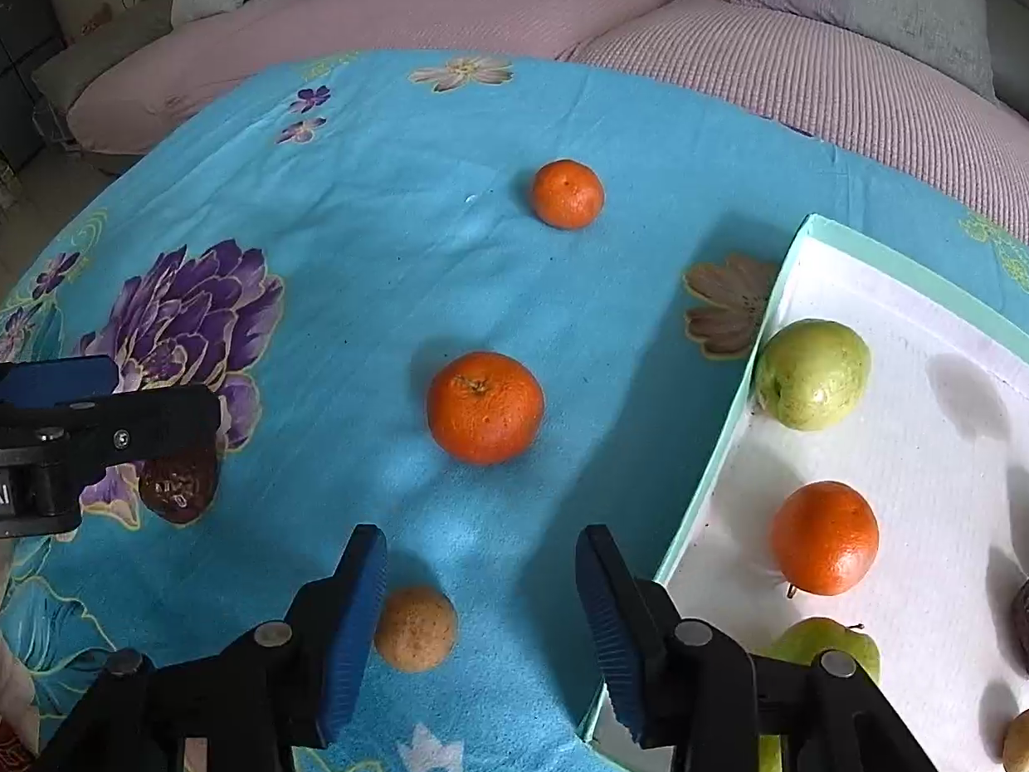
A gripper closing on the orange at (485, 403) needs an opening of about 1.5 inches.
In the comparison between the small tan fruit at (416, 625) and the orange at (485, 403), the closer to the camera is the small tan fruit.
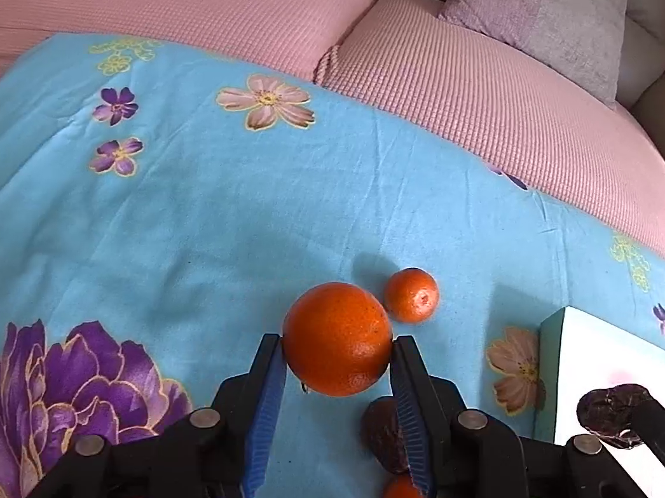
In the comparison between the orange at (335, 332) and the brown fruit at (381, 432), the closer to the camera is the orange.
